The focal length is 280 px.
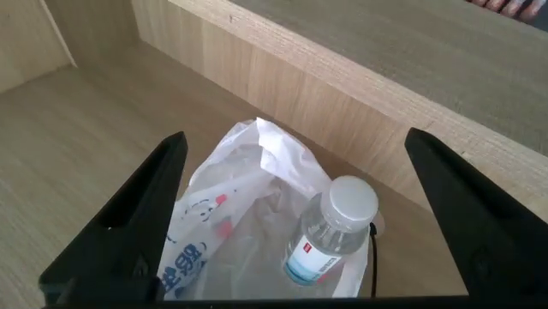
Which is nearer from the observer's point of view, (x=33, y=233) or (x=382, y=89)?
(x=382, y=89)

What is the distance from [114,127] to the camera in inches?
17.80

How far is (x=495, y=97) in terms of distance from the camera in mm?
182

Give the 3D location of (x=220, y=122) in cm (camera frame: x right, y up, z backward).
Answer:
(-8.9, 5.4, -48.7)

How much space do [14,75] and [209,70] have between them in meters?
0.32

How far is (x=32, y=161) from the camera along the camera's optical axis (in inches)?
15.91

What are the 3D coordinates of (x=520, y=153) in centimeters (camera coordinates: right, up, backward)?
(14.8, 0.0, -16.4)

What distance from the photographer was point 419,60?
19.7 cm

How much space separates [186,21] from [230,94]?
0.15 m

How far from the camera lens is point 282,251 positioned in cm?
36.2

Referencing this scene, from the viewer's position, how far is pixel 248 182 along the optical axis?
35.4 cm

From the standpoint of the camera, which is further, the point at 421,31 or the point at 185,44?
the point at 185,44

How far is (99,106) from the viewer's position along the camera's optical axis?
0.47 meters

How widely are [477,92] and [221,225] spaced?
0.976 ft

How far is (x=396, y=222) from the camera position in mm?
454

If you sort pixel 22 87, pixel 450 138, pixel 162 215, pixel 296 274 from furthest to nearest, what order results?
1. pixel 22 87
2. pixel 296 274
3. pixel 450 138
4. pixel 162 215

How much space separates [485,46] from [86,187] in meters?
0.48

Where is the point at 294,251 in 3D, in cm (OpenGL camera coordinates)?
(2.4, -10.5, -29.6)

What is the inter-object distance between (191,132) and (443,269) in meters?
0.45

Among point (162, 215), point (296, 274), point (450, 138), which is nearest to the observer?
point (162, 215)

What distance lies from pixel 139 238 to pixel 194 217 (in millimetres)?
257

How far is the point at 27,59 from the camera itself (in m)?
0.46
